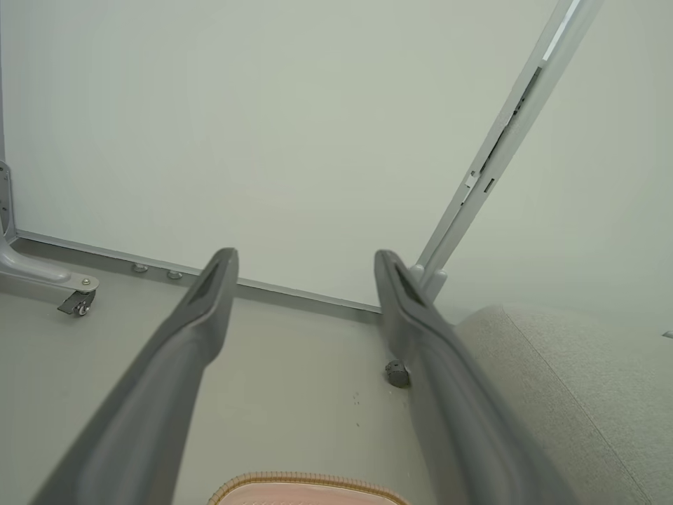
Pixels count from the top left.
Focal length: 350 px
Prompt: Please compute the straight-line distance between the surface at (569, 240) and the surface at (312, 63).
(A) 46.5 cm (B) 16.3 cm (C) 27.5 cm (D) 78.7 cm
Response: (D)

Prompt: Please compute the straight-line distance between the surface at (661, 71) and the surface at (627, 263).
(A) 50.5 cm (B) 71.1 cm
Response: (A)

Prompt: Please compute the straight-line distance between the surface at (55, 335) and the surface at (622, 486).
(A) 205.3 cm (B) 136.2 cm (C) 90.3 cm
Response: (C)

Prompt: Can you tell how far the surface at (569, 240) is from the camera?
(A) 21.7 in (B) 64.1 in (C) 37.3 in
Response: (C)

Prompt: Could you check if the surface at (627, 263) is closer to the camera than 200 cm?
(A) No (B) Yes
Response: (B)

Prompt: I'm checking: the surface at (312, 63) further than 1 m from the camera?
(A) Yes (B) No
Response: (B)

